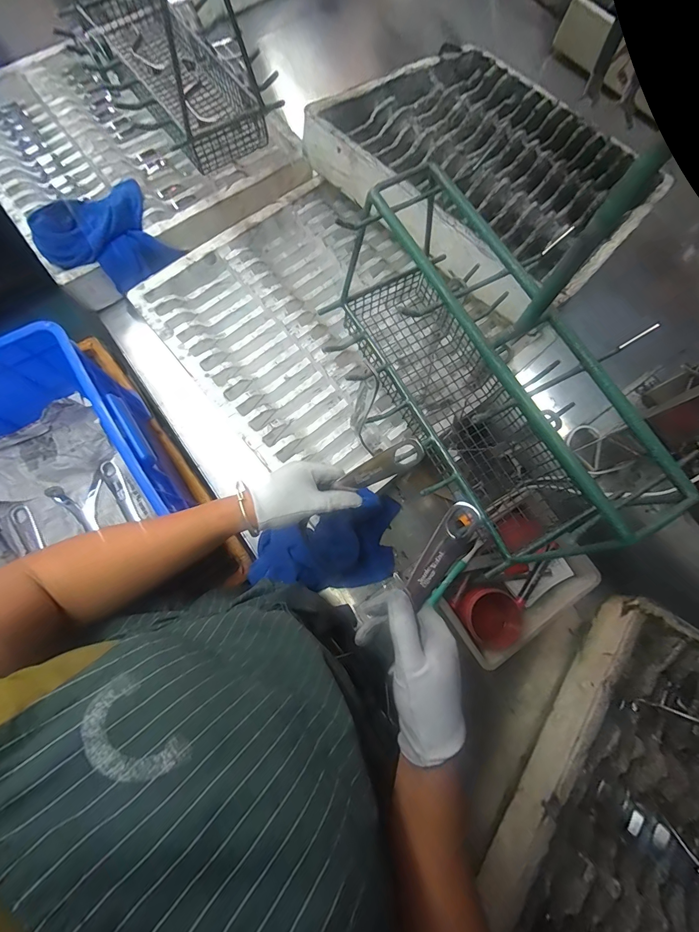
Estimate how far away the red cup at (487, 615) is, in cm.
62.5
